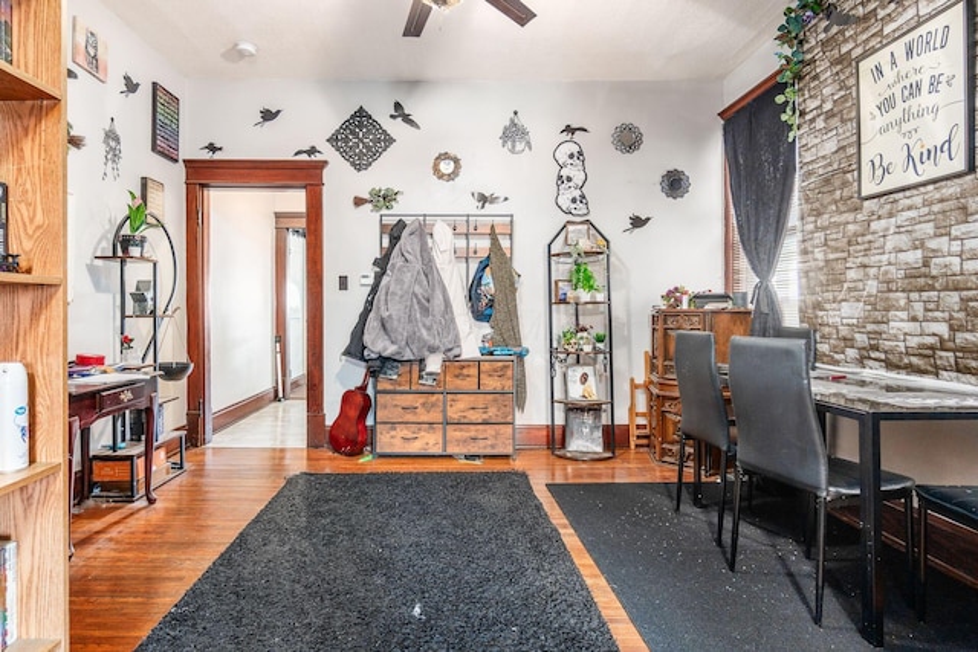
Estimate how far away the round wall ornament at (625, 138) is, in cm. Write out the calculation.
Opposite edges: (611, 138), (643, 138)
Real size: about 24.2 cm
Size in pixels = 643 - 611 = 32 px
Focal length: about 560 px
Distance from the camera = focal length * real size / size in pixels = 560 * 24.2 / 32 = 423.5 cm
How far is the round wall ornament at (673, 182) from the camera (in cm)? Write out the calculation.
Opposite edges: (659, 184), (691, 184)
Real size: about 23.9 cm
Size in pixels = 691 - 659 = 32 px
Distance from the camera = focal length * real size / size in pixels = 560 * 23.9 / 32 = 418.2 cm
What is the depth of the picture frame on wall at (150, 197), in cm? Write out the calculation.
Opposite edges: (151, 177), (150, 216)
Real size: about 25.3 cm
Size in pixels = sqrt((151 - 150)^2 + (216 - 177)^2) = 39 px
Distance from the camera = focal length * real size / size in pixels = 560 * 25.3 / 39 = 363.3 cm
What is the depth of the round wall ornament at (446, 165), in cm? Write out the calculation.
Opposite edges: (446, 151), (446, 182)
Real size: about 22.7 cm
Size in pixels = 182 - 151 = 31 px
Distance from the camera = focal length * real size / size in pixels = 560 * 22.7 / 31 = 410.1 cm
